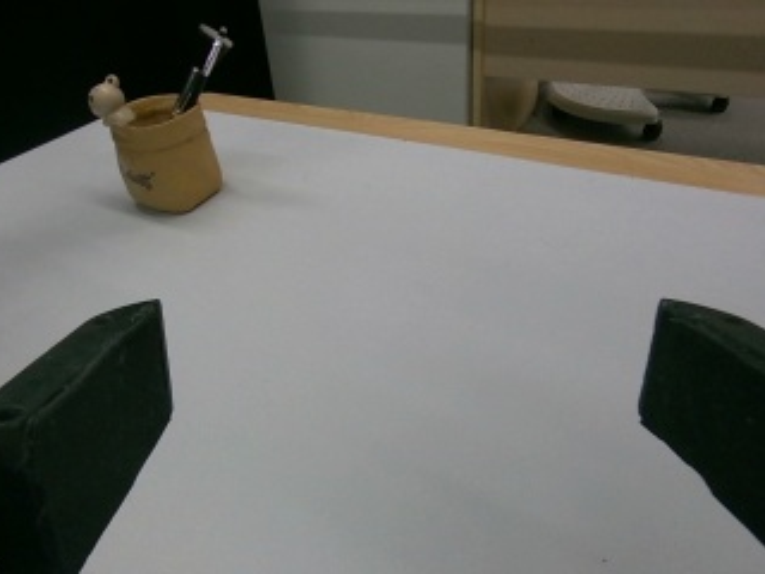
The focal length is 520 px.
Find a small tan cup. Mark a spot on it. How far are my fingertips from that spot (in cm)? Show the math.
Where the fingertips would meet: pixel (398, 316), depth ≈ 11.2 cm
Small tan cup: pixel (170, 168), depth ≈ 41.1 cm
Ahead = object depth - fingertip depth = 41.1 - 11.2 = 29.9 cm
Right of the fingertips ≈ -15.7 cm
Down from the fingertips ≈ -10.0 cm
Straight-line distance = sqrt(ahead^2 + right^2 + down^2) = sqrt(29.9^2 + (-15.7)^2 + (-10.0)^2) = 35.2 cm
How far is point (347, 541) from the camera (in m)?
0.206
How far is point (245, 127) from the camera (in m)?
0.573
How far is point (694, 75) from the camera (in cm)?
122.2
